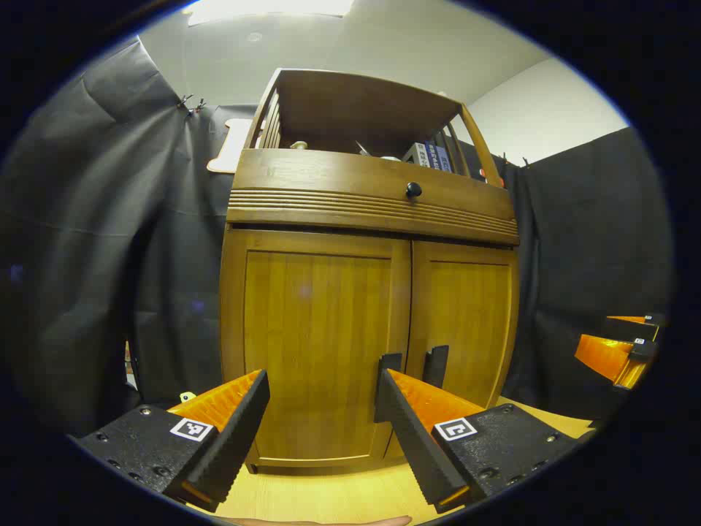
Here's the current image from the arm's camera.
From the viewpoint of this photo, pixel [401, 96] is 51.7 centimeters away.
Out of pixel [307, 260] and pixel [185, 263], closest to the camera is pixel [307, 260].
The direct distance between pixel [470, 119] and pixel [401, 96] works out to 21.6 centimeters.
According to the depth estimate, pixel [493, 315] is 37.6 centimeters from the camera.
